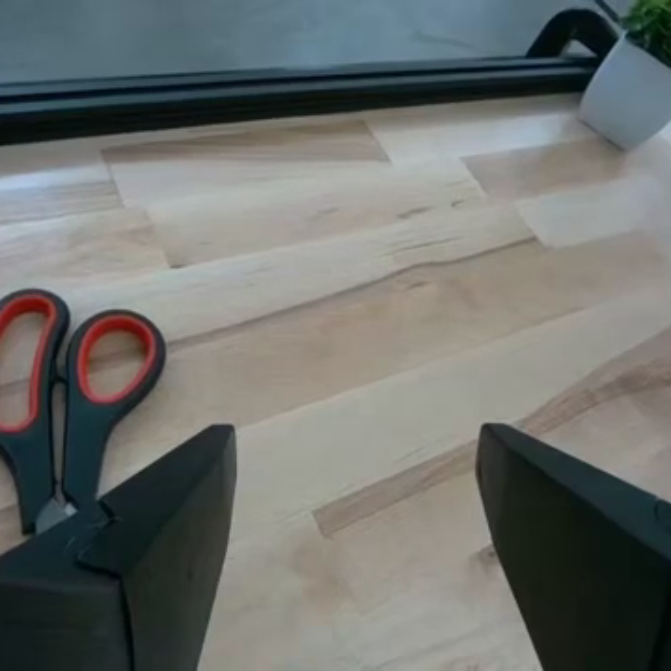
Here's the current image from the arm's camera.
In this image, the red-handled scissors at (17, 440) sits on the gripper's left.
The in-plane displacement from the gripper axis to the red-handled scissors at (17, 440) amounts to 4.6 inches left and 2.2 inches down.
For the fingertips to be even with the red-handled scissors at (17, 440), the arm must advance 3.9 inches.
